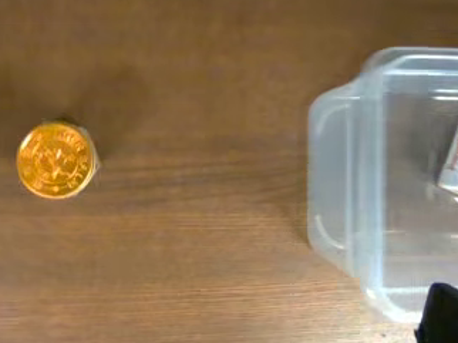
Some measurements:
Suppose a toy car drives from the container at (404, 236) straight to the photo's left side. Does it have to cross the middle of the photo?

yes

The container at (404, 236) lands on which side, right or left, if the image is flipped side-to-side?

left

